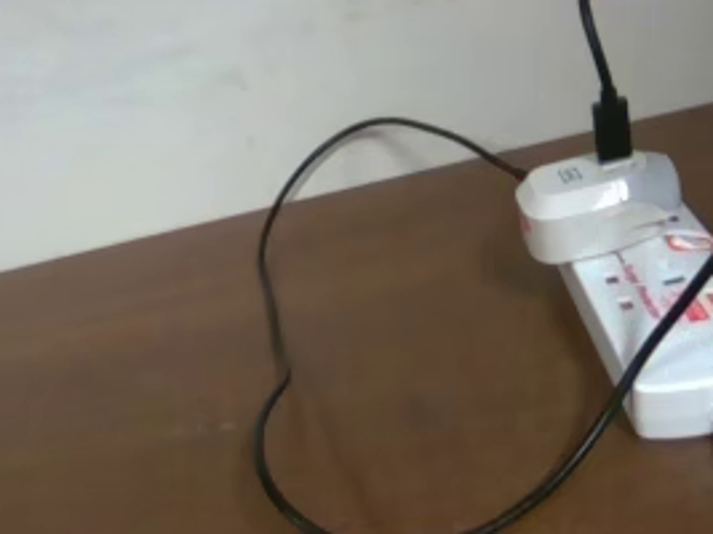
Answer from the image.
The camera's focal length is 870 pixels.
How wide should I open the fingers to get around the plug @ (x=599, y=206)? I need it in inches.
1.8 in
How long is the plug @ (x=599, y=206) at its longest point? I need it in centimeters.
6.8 cm
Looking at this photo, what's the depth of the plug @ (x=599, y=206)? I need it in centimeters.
38.5 cm
